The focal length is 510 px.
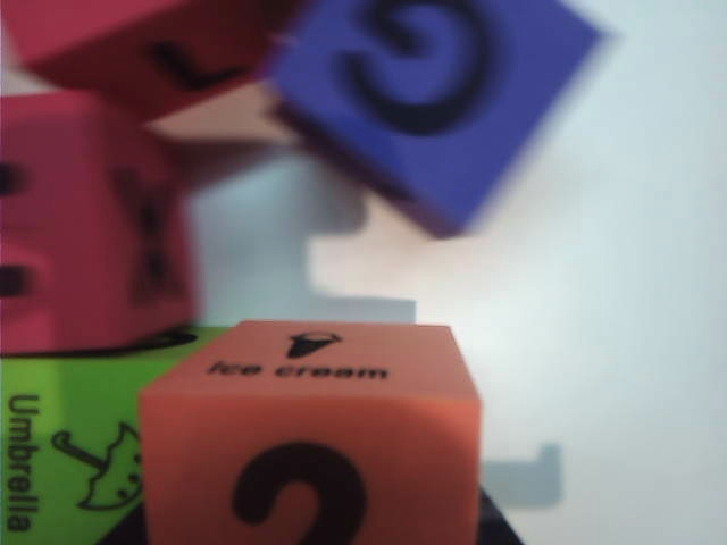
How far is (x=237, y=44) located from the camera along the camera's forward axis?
11.6 centimetres

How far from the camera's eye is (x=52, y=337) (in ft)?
0.322

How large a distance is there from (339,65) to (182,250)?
70mm

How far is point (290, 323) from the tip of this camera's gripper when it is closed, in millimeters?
39

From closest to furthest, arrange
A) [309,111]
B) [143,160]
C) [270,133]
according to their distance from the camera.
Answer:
[309,111], [143,160], [270,133]

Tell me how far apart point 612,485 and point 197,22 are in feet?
0.525

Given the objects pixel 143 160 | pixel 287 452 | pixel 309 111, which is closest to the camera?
pixel 287 452

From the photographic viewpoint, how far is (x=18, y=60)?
94mm

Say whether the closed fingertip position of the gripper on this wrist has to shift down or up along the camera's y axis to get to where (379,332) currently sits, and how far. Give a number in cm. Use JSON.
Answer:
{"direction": "up", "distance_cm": 2.5}

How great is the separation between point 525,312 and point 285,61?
9.4cm

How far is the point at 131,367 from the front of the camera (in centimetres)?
10.0

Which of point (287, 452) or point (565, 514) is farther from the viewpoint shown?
point (565, 514)

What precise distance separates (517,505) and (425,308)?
0.210 ft

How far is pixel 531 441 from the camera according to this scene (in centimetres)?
15.0

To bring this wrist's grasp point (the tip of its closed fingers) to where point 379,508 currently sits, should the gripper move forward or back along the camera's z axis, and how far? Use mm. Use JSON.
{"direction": "back", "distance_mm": 21}

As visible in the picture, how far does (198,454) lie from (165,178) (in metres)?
0.080

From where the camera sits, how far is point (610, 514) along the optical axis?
0.151 metres

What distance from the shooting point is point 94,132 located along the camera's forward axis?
0.099 m

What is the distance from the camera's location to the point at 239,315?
148 mm

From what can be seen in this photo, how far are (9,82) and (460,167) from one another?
132 millimetres

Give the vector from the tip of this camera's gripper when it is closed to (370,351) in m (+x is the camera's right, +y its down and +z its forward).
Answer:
(0.009, -0.023, 0.003)

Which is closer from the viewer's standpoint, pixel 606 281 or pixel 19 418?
pixel 19 418

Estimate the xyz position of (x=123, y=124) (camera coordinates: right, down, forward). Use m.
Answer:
(-0.053, -0.032, 0.110)

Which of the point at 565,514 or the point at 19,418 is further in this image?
the point at 565,514

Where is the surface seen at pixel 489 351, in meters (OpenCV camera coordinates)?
(0.033, 0.022, 0.149)

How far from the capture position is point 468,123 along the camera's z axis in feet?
0.317

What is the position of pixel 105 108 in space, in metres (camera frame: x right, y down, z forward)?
(-0.053, -0.033, 0.103)
